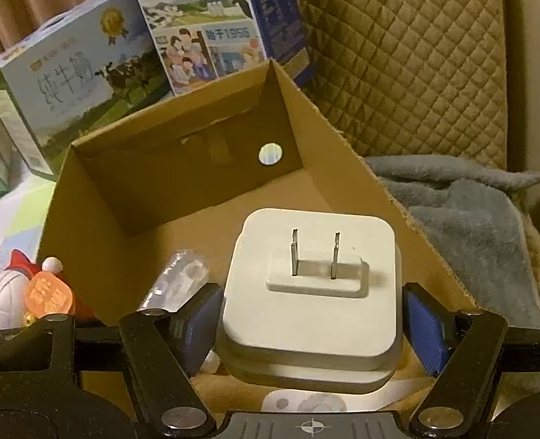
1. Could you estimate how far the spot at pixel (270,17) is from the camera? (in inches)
20.6
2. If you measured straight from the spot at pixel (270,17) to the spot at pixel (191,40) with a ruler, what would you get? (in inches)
5.3
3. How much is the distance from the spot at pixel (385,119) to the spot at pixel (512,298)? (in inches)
14.3
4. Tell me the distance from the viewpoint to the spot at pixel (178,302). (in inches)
12.5
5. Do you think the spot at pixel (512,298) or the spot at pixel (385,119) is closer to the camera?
spot at pixel (512,298)
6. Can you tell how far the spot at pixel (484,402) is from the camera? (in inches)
2.4
